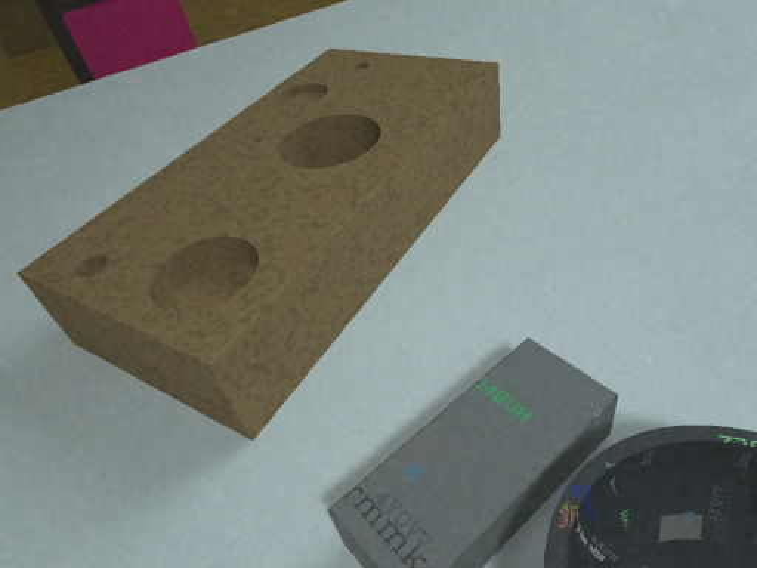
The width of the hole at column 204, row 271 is 3.9 cm.
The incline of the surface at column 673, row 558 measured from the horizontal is 0 deg.
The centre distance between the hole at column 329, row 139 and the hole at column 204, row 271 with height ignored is 8.9 cm.
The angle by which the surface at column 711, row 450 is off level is 86 deg.
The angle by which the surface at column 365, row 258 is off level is 90 deg.
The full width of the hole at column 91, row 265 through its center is 1.2 cm.
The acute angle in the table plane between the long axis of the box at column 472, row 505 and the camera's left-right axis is 40 deg.
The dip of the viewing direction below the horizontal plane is 43 deg.
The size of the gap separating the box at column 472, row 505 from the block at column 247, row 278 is 4.9 cm.
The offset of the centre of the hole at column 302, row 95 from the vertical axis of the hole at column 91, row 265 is 13.7 cm.
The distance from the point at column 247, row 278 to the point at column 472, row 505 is 11.6 cm.
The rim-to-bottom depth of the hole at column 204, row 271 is 1.4 cm.
